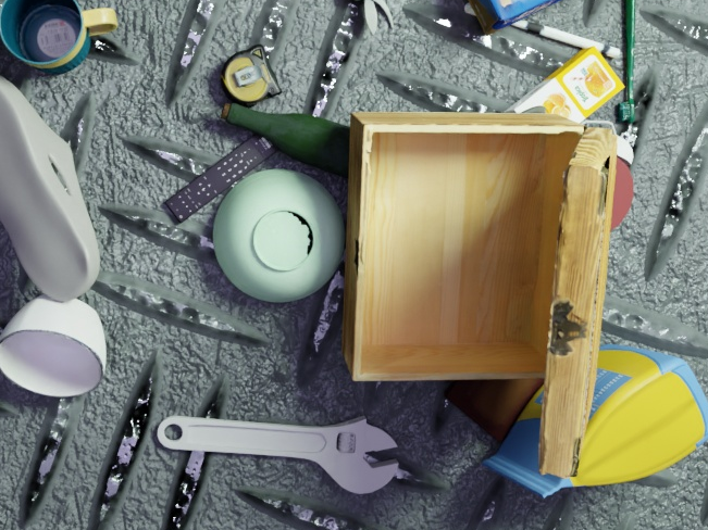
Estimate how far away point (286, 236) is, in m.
1.05
